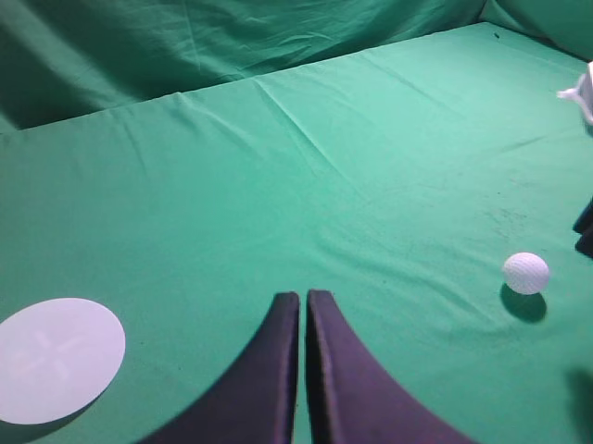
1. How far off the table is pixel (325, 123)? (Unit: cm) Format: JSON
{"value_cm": 0.0}
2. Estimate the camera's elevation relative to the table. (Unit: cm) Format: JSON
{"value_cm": 36.8}
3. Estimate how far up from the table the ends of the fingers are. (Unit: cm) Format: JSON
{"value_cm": 26.2}
